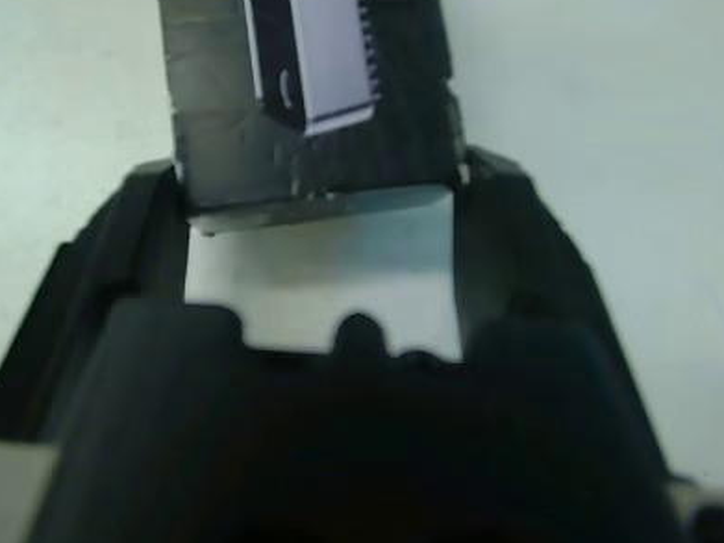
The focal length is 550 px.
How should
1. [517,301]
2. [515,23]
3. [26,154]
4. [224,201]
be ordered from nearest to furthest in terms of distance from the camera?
1. [517,301]
2. [224,201]
3. [26,154]
4. [515,23]

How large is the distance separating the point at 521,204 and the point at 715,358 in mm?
102

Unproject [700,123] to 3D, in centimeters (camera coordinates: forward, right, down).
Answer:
(16.9, 10.3, -4.5)

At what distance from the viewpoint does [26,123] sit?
5.42 inches

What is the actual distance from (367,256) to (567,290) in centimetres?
8.0

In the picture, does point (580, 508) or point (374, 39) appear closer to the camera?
point (580, 508)

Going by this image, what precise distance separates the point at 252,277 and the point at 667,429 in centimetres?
11.6

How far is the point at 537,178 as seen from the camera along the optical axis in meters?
0.16

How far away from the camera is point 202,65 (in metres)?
0.10

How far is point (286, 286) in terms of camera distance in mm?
149

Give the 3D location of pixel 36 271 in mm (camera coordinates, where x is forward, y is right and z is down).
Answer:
(134, -83, 0)

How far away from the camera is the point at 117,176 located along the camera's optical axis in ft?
0.46

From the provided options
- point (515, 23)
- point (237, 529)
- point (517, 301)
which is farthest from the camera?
point (515, 23)

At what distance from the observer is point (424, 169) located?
0.342 feet

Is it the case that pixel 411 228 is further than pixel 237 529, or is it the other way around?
pixel 411 228

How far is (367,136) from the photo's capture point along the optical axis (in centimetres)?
10.3

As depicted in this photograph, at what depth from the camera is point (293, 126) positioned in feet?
0.34

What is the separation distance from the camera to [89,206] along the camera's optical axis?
0.14 metres

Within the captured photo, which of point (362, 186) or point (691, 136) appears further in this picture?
point (691, 136)

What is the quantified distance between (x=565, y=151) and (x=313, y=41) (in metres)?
0.09

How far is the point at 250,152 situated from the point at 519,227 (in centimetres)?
5.0

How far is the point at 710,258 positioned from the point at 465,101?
82 mm

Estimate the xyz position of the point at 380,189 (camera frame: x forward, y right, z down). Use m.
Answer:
(0.105, 0.004, -0.016)
